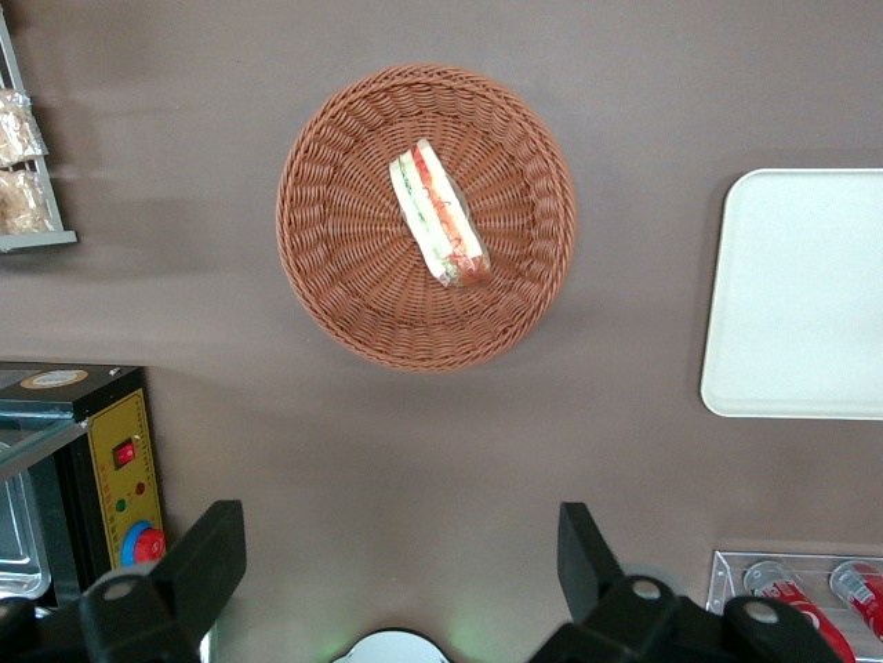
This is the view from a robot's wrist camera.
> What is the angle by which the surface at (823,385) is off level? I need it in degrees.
1
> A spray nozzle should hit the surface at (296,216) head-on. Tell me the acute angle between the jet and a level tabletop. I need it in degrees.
33
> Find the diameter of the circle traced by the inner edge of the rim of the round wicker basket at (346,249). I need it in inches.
10.8
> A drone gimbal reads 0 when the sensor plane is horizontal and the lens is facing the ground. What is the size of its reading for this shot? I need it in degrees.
15
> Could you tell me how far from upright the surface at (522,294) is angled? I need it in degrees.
36
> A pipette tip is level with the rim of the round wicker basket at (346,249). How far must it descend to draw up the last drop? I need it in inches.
1.9
